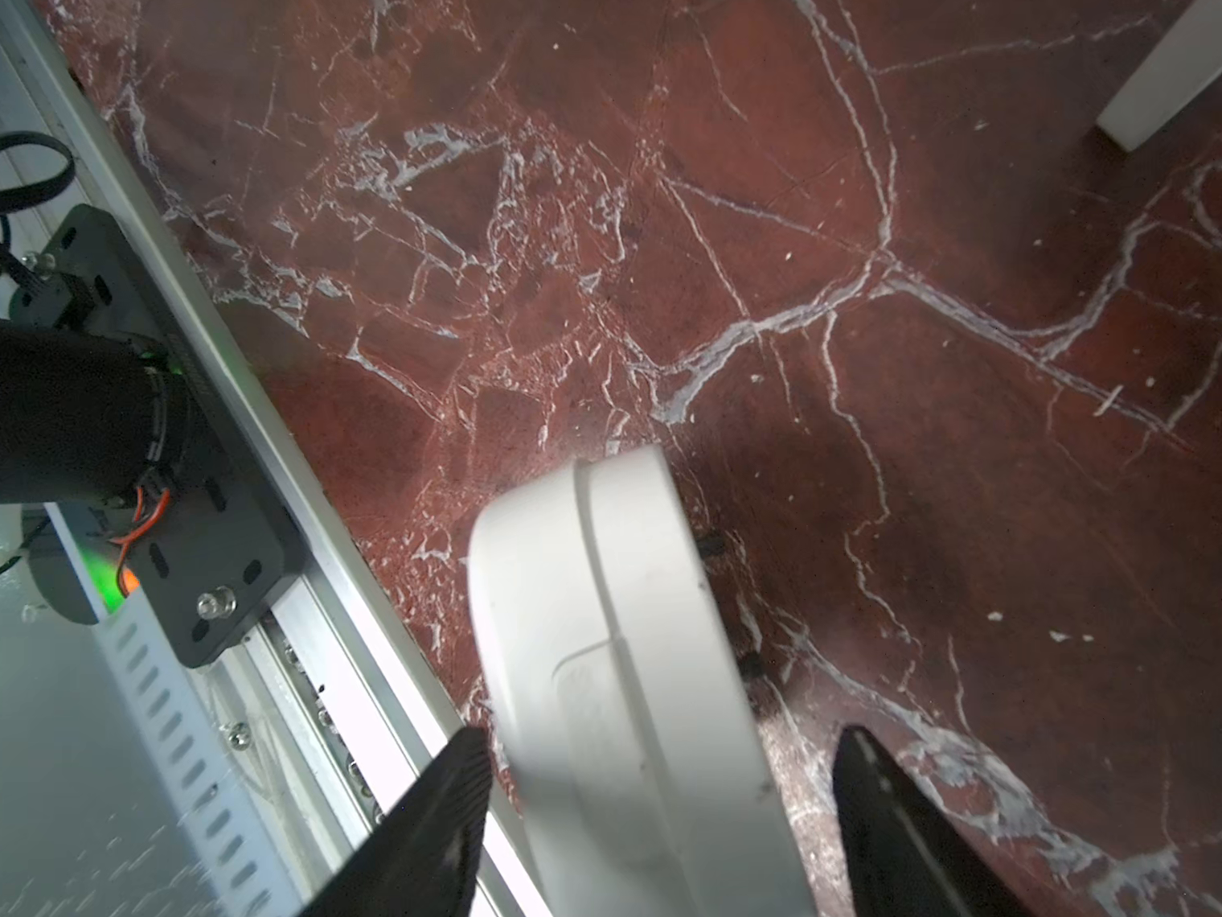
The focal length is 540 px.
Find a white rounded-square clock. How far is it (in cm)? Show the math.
Location: (620, 639)
Opposite edges: (507, 760), (742, 681)
Size in the image = √((742 − 507)² + (760 − 681)²) = 248 px
Real size ≈ 3.9 cm
Distance from the camera = focal length × real size ÷ size in the image = 540 × 3.9 ÷ 248 = 8.5 cm
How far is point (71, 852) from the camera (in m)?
0.24
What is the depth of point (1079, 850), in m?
0.14
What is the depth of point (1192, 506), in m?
0.14
